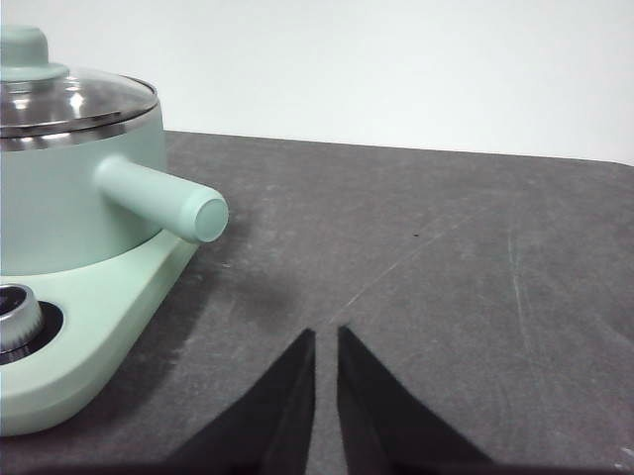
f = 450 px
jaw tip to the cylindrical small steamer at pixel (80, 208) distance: 0.211 m
